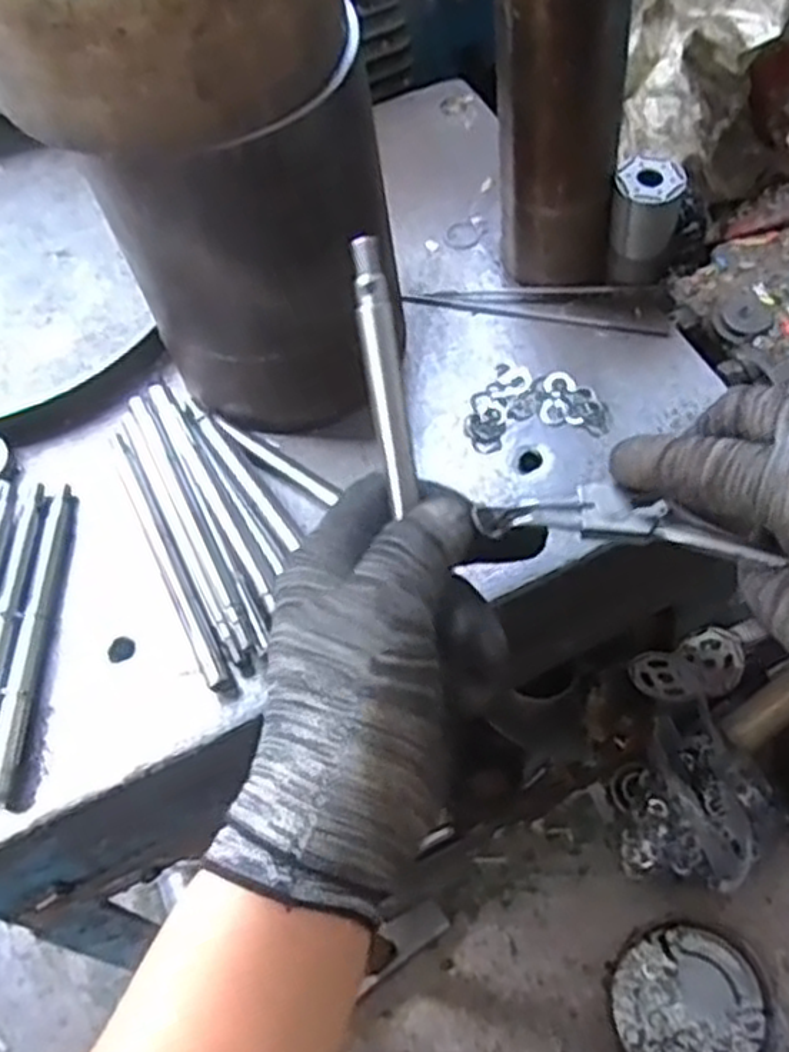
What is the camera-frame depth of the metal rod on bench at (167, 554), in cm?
47.9
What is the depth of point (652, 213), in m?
0.524
